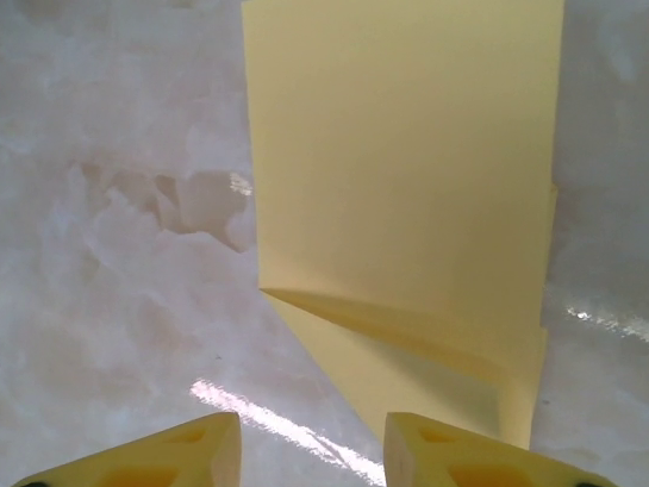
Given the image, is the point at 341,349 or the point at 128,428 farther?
the point at 128,428

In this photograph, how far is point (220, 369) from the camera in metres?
0.176

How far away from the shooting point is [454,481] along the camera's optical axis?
2.63 inches

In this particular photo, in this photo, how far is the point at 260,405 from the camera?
0.564 ft

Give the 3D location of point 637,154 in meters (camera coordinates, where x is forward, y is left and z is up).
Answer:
(0.141, -0.093, 0.026)

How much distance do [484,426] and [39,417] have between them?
184 mm

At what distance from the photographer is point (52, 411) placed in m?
0.196

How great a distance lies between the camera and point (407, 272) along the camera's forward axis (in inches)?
5.52

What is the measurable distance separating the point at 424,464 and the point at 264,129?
13.0 centimetres

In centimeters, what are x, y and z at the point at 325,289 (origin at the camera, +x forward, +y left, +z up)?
(15.3, 0.0, -1.5)

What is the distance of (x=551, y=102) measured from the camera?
5.21 inches

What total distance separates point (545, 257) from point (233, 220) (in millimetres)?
105

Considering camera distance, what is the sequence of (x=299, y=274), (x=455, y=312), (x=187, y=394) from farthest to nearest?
(x=187, y=394) > (x=299, y=274) > (x=455, y=312)

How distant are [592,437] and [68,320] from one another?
20.0cm

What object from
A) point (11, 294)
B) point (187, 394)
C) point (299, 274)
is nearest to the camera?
point (299, 274)

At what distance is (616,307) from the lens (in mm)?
143

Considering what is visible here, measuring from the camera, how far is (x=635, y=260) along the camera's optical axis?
141 mm

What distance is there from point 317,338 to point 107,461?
0.309ft

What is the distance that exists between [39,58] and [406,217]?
0.170 metres

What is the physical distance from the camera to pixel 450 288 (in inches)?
5.36

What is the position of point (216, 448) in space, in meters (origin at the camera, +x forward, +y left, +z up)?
(0.073, 0.017, -0.033)

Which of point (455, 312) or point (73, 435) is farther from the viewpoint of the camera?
point (73, 435)

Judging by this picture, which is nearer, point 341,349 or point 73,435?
point 341,349
